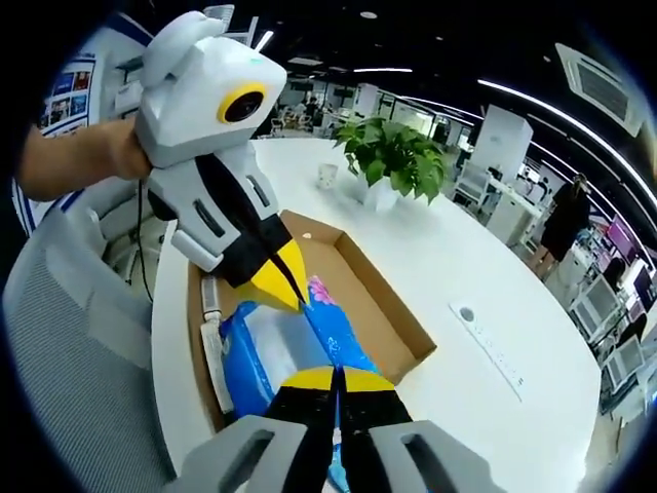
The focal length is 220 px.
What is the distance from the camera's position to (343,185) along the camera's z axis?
815 mm

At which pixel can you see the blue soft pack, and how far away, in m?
[269,353], 0.129 m

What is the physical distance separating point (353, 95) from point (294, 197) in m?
6.597

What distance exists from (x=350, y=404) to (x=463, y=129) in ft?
21.468

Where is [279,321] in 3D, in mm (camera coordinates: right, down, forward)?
(-39, 40, 142)

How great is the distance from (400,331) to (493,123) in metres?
5.823

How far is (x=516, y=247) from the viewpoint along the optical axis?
8.070 ft

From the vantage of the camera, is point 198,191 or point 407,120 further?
point 407,120

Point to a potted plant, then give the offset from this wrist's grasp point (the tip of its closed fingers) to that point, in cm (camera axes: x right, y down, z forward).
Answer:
(394, 159), offset (14.9, -34.6, 41.1)

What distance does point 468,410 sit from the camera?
25.2 centimetres

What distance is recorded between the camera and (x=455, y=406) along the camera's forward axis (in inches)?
10.20

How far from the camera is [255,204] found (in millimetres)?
131

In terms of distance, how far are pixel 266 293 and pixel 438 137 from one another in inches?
261.50

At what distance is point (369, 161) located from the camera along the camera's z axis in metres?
0.559

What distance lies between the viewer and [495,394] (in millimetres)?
271

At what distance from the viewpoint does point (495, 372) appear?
0.309m

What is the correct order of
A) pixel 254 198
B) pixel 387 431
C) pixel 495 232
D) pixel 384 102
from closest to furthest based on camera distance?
pixel 387 431 → pixel 254 198 → pixel 495 232 → pixel 384 102

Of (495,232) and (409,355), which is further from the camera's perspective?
(495,232)

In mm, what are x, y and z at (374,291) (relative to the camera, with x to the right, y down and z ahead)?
(67, 49, 386)
